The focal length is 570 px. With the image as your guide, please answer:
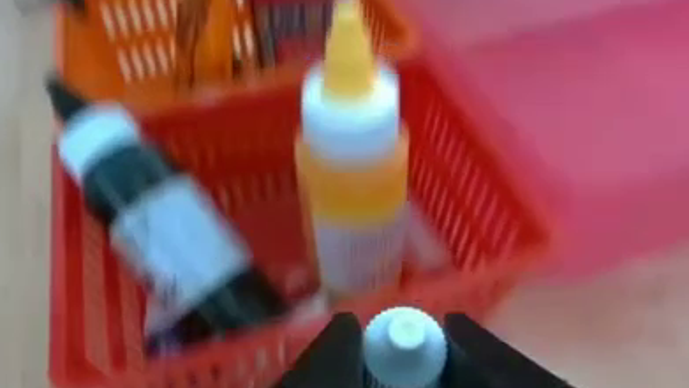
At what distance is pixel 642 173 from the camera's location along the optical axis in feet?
0.898

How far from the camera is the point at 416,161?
25.0cm

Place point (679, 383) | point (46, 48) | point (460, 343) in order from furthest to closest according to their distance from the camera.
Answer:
point (46, 48) → point (679, 383) → point (460, 343)

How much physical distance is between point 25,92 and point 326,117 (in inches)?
10.03

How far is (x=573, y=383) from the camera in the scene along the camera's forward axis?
0.664 feet

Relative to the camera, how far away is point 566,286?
23.2 centimetres

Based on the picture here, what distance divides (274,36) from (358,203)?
106 mm

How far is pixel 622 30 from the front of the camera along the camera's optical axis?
0.355 metres

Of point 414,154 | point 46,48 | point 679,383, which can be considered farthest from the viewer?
point 46,48

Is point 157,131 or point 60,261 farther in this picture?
point 157,131

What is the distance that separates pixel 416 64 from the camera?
0.784 ft

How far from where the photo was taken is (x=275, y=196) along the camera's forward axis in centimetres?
26.2

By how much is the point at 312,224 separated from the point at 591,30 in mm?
255

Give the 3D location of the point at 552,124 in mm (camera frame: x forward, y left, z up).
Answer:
(301, -108, 36)

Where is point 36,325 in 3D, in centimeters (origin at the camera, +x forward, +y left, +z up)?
(22.7, 12.5, -5.3)

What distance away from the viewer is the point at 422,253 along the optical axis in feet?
0.770

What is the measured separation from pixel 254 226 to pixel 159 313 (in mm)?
70

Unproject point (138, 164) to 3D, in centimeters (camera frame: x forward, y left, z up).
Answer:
(19.9, 7.2, 1.0)

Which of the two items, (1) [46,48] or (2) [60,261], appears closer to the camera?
(2) [60,261]

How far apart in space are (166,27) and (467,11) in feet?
0.551

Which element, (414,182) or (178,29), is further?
(178,29)

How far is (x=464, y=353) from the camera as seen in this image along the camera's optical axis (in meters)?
0.085

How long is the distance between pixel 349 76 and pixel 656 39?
27.2 centimetres
